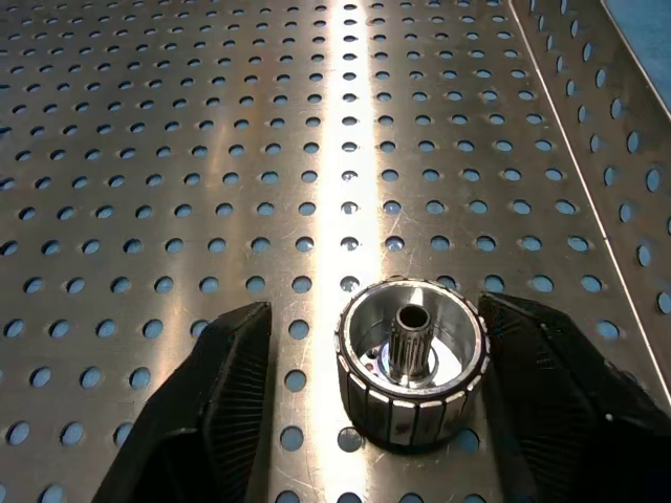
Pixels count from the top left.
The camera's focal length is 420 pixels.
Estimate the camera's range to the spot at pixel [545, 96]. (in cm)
~17.1 cm

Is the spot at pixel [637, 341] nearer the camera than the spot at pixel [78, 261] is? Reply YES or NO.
YES

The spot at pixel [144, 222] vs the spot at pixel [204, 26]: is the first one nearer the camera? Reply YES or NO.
YES

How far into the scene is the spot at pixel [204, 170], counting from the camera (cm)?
~15.4 cm

